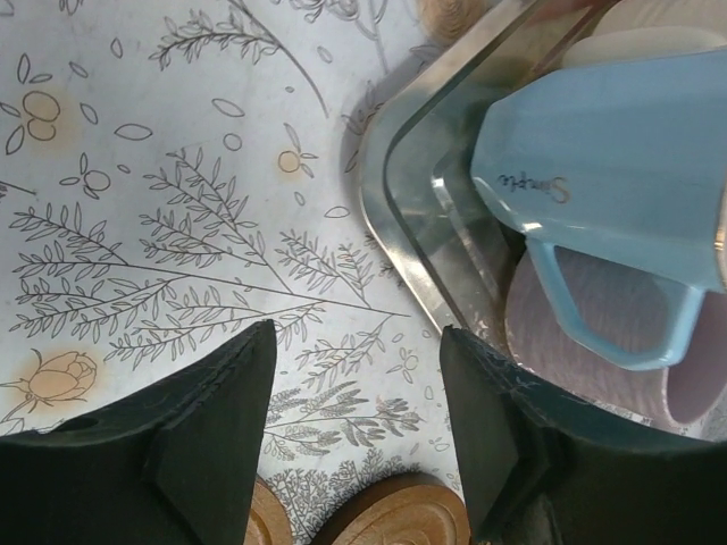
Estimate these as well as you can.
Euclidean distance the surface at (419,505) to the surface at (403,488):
2 cm
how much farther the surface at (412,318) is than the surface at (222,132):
7 cm
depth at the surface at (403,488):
24 cm
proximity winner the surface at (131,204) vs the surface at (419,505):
the surface at (131,204)
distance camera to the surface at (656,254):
16 cm
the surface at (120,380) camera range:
17 cm
